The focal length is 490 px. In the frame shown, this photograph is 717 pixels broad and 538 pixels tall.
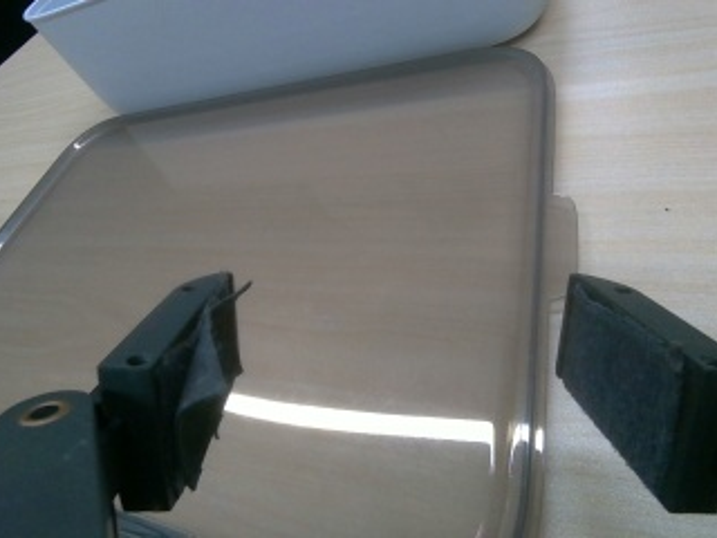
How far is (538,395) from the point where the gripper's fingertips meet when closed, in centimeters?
6.3

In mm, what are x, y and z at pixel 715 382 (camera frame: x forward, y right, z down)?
(64, 47, 15)

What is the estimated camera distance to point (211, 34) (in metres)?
0.266

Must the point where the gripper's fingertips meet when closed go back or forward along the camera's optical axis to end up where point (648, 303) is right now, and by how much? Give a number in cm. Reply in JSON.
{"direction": "back", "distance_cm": 3.1}

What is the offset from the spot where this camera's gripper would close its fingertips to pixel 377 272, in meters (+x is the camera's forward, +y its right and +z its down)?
(0.076, 0.000, -0.005)

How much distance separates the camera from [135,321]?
0.702 feet

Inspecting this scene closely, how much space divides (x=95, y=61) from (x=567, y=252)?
0.294m

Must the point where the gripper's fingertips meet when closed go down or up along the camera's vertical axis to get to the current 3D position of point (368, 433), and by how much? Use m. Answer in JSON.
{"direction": "down", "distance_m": 0.045}

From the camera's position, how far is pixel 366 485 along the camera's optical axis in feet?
0.470

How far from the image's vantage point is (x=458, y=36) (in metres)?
0.240

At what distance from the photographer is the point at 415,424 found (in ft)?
0.490

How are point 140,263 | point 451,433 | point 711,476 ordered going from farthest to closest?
1. point 140,263
2. point 451,433
3. point 711,476

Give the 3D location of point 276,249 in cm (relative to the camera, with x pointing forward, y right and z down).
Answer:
(21.2, -3.6, -0.8)

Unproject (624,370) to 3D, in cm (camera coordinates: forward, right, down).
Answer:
(7.9, 4.3, 1.7)

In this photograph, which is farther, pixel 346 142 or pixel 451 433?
pixel 346 142

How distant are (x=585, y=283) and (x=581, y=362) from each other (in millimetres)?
15

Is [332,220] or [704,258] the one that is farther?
[332,220]

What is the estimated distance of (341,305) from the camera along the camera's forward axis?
18.4 centimetres

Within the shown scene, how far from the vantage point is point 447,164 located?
8.28 inches

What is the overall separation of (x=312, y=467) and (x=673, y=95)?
195mm

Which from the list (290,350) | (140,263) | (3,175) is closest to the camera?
(290,350)

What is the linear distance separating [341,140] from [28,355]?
0.181 meters

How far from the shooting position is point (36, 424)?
6.1 centimetres

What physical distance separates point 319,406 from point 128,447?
98 mm

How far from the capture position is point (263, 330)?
0.620ft

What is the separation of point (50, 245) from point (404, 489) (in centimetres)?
24.2

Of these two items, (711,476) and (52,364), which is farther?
(52,364)
